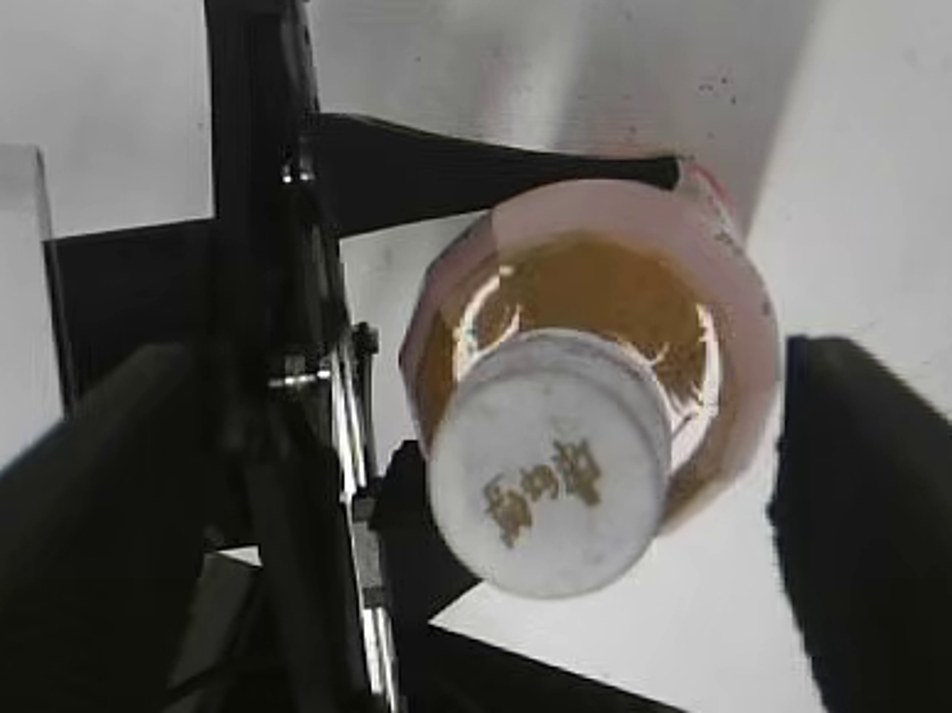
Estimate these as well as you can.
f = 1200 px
Approach-axis distance from fingertips to the cap at [547, 460], please. Measure in centimeters. Return JSON. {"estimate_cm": 2}
What's the left-right and up-down distance between where the gripper is pointing and the cap at [547, 460]? Measure in centimeters. Return JSON. Count left and down as positive. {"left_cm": -1, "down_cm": 2}
